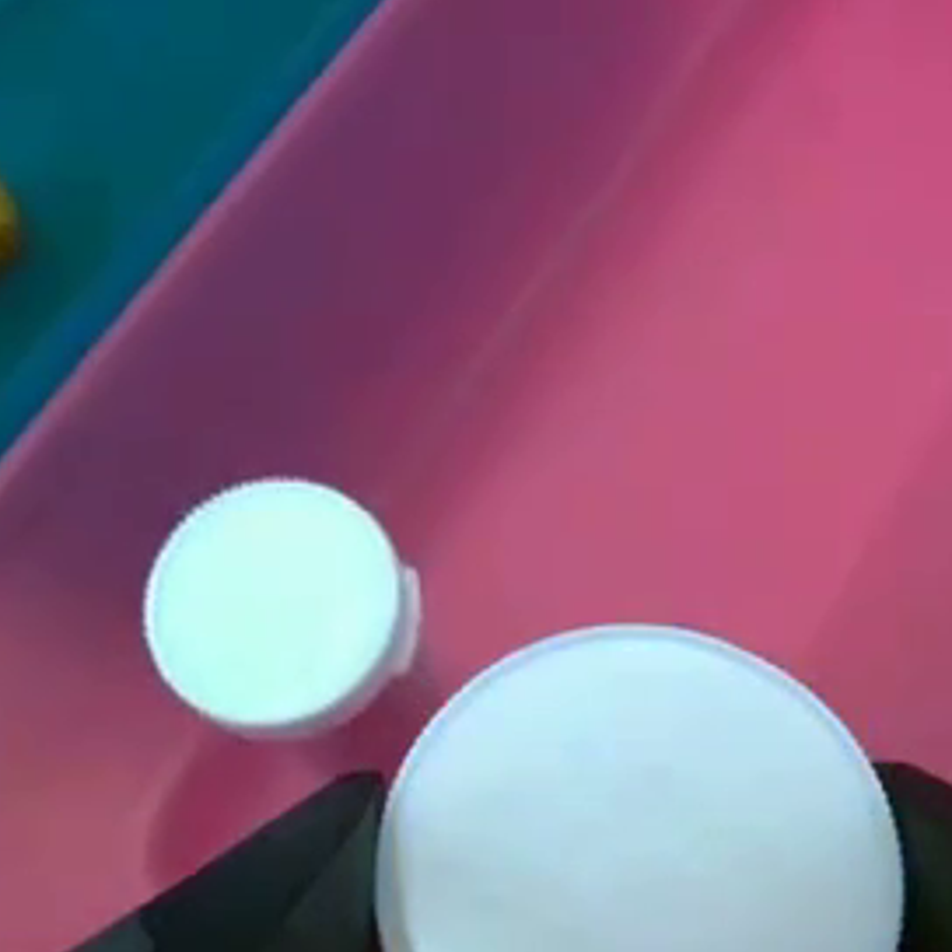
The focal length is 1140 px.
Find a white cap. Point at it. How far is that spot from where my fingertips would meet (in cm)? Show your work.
Where the fingertips would meet: at (619, 818), depth ≈ 11.0 cm
White cap: at (638, 848), depth ≈ 9.5 cm
Forward = object depth - fingertip depth = 9.5 - 11.0 = -1.5 cm
Right of the fingertips ≈ 0.0 cm
Down from the fingertips ≈ 0.0 cm
Straight-line distance = √(forward² + right² + down²) = √((-1.5)² + 0.0² + 0.0²) = 1.5 cm
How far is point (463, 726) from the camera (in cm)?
9.9
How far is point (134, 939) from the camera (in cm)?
7.1
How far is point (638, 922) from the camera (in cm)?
9.3
